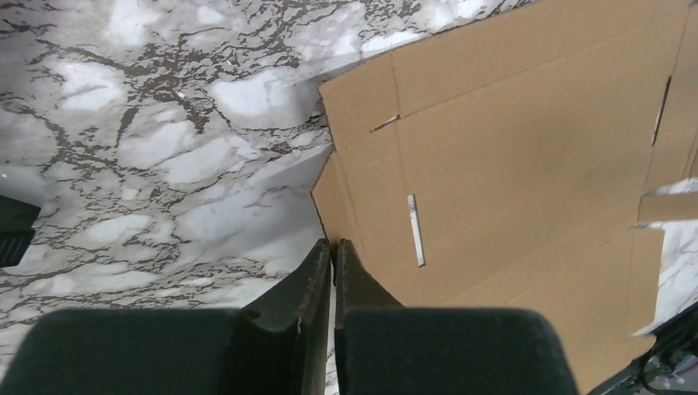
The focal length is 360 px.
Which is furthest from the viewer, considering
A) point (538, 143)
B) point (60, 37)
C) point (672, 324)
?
point (672, 324)

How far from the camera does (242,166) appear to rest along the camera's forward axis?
14.1 cm

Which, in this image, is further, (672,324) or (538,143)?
(672,324)

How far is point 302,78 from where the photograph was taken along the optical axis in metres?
0.14

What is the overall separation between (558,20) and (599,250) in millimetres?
192

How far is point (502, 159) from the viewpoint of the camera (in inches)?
7.73

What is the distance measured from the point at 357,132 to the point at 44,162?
0.364 ft

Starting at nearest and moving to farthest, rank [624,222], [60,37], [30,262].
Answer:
[60,37] < [30,262] < [624,222]

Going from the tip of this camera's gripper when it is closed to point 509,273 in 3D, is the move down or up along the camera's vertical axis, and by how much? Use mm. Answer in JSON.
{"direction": "down", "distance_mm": 30}

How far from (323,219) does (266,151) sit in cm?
3.8

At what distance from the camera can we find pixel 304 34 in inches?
5.10

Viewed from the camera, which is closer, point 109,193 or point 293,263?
point 109,193

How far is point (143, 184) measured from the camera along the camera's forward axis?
12.9 centimetres

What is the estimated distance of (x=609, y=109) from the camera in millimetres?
217

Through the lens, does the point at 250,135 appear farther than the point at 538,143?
No

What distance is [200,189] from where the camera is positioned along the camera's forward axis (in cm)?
13.8

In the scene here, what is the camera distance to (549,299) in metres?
0.28

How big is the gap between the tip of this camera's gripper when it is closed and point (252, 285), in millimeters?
47

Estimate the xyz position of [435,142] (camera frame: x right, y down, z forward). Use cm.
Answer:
(4.0, -2.8, 17.3)

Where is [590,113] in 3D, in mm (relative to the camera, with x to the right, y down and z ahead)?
(143, -52, 211)

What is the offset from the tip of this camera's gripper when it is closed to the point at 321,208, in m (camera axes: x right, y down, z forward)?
(-0.006, -0.016, 0.007)

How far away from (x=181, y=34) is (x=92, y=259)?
8.8 cm

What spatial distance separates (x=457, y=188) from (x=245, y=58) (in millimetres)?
123

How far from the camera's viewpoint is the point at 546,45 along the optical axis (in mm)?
177

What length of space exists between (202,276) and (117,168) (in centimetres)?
5.6

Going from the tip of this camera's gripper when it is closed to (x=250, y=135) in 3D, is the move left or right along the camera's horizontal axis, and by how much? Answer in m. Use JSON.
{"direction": "left", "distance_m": 0.032}

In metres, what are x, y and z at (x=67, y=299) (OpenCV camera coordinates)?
(-0.109, 0.037, 0.134)
